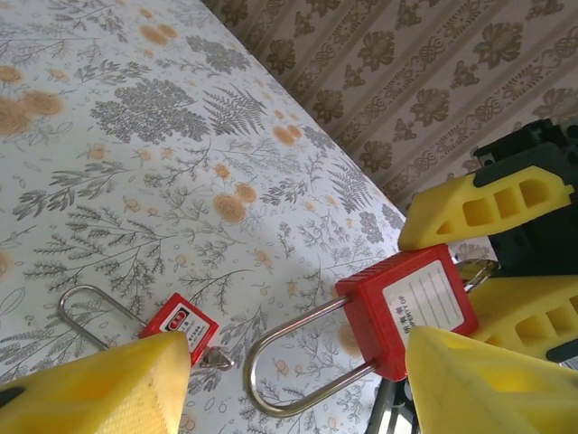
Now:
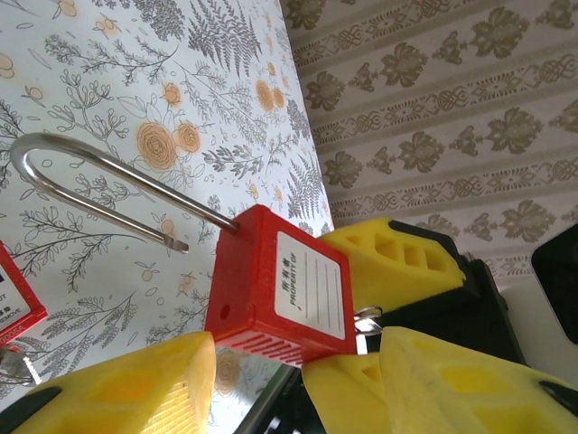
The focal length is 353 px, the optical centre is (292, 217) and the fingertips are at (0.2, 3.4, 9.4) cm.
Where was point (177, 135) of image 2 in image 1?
[238, 194]
